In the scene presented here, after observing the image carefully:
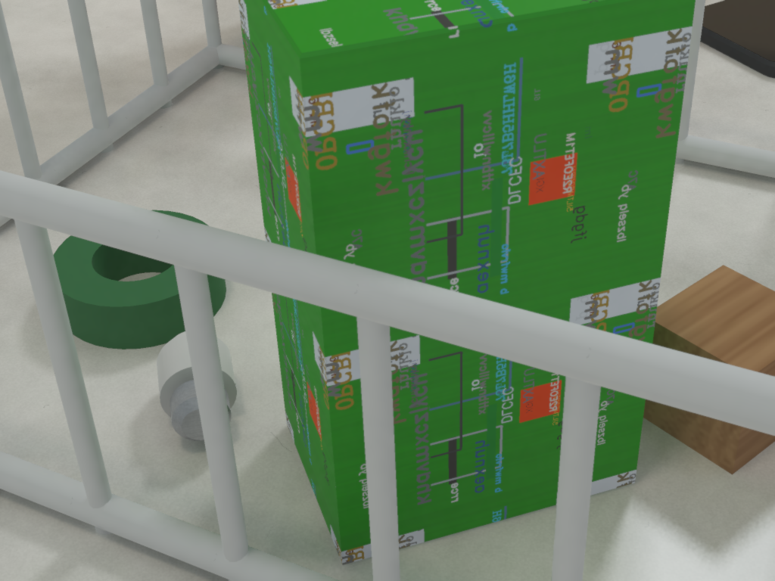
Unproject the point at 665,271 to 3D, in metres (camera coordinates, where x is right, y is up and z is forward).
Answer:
(0.105, 0.007, 0.451)

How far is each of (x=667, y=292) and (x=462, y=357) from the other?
0.511 ft

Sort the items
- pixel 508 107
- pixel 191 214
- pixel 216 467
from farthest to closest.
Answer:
pixel 191 214
pixel 216 467
pixel 508 107

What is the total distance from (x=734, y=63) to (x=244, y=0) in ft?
1.190

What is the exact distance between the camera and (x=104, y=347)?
426 mm

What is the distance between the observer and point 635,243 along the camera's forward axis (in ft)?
1.007

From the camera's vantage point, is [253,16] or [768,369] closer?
[253,16]

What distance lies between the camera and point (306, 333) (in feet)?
1.027

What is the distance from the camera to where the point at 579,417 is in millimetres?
240

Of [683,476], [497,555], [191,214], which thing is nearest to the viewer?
[497,555]

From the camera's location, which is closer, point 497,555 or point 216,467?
point 216,467

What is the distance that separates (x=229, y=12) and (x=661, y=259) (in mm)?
409

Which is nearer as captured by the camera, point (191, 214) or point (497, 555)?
point (497, 555)

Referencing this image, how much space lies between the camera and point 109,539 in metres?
0.353

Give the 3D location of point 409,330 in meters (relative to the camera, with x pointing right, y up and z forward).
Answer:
(0.004, -0.008, 0.247)

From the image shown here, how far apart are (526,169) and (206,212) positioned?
0.784ft

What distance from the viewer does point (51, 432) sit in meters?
0.391

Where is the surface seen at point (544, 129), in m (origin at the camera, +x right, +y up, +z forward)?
(0.036, 0.037, 0.278)

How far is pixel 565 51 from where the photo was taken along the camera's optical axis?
0.877 feet

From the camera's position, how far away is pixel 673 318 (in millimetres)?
365

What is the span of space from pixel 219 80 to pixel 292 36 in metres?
0.349

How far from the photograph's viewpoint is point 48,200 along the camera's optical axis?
280 millimetres

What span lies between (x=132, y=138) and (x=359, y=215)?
0.300 m
